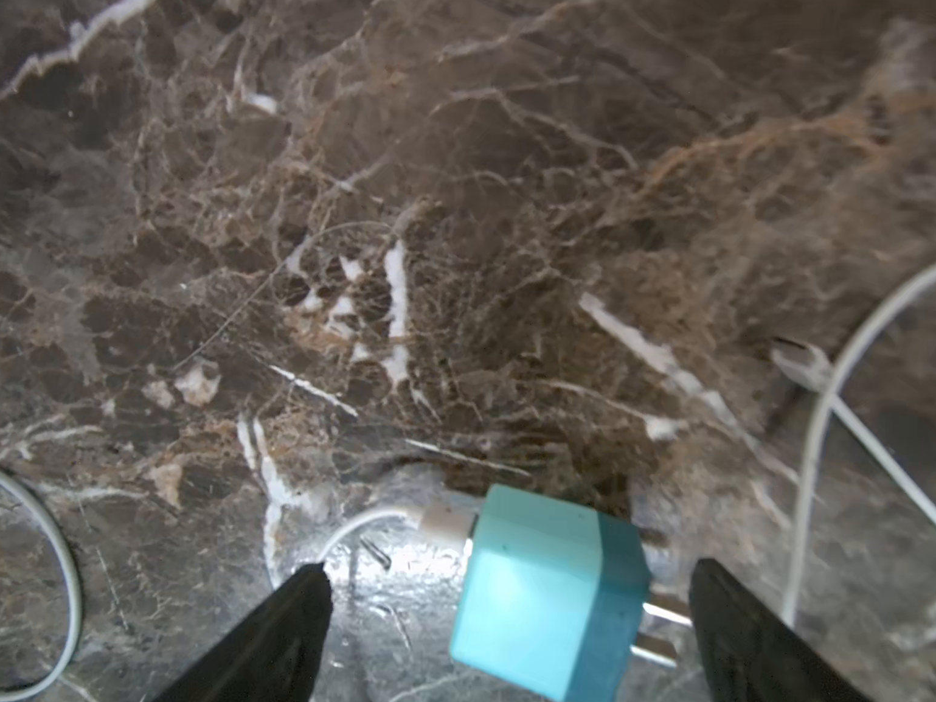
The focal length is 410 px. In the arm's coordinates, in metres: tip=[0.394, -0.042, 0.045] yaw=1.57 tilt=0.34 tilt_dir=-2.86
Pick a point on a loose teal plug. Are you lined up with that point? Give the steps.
Loose teal plug: at (548, 598)
Going straight down, the gripper lands at: (513, 562)
Offset right in the picture ≈ 0.009 m
Offset up in the picture ≈ -0.008 m
Picture right, in the arm's axes = (cos(yaw), sin(yaw)) = (cos(1.57), sin(1.57)) = (0.001, 1.000)
Picture up, in the arm's axes = (-sin(yaw), cos(yaw)) = (-1.000, 0.001)
Move = offset right × picture right + offset up × picture up = 0.009 × (0.001, 1.000) + (-0.008) × (-1.000, 0.001) = (0.008, 0.009) m
New position = tip + move = (0.394, -0.042) + (0.008, 0.009) = (0.402, -0.033) m
Length of the move = √(0.008² + 0.009²) = 0.012 m
Lined up (within 0.02 m)? 0.012 < 0.02, so yes
